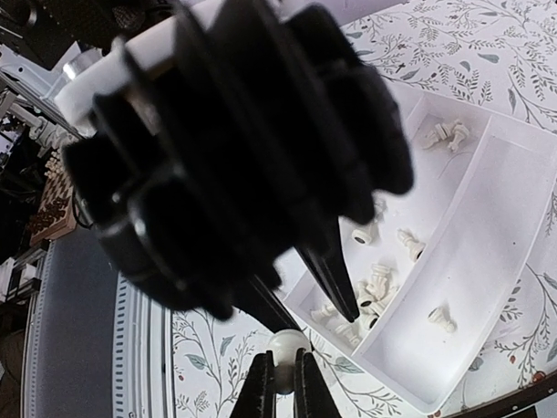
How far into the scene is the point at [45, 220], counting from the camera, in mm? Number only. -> 670
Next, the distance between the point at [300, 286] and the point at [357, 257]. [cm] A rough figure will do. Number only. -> 6
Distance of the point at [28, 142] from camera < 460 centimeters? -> yes
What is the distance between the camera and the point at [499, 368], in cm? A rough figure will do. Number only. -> 18
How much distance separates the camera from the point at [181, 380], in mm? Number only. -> 316
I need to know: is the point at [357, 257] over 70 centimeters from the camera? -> no
